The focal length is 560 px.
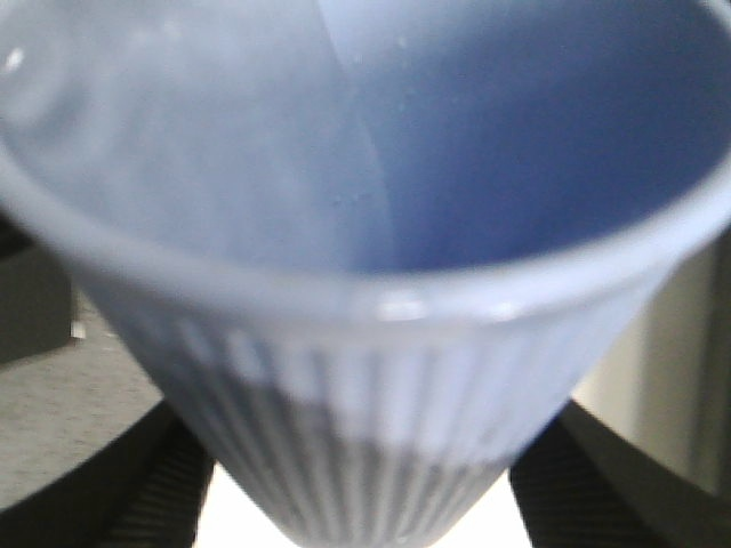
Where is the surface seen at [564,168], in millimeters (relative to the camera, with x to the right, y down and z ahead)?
(34, -16, 99)

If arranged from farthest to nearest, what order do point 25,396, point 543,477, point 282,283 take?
point 25,396, point 543,477, point 282,283

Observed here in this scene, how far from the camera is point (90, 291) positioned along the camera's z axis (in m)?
0.070

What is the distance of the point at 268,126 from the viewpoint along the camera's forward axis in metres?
0.112

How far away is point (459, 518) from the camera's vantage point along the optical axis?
0.101 m

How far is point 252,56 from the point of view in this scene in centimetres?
10.6

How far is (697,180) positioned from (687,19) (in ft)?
0.075

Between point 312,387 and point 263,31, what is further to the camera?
point 263,31

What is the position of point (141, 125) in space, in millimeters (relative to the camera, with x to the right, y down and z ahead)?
(-38, -23, 94)

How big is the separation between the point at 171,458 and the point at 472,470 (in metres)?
0.048

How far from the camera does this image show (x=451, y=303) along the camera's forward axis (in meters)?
0.060

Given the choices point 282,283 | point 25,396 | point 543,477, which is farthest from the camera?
point 25,396

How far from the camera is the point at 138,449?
8.6cm

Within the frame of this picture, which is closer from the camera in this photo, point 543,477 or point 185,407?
point 185,407

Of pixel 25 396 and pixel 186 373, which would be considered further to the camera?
pixel 25 396

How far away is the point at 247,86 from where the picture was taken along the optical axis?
0.351ft

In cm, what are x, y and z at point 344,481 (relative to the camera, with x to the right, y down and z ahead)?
(-0.3, 2.9, 7.3)

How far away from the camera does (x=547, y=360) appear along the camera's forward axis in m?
0.069

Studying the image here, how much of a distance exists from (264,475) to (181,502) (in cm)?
2.6

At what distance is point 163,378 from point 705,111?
0.265 feet

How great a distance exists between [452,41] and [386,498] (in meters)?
0.078

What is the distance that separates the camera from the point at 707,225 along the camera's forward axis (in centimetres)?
7.3

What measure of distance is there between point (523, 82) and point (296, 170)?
0.158 feet
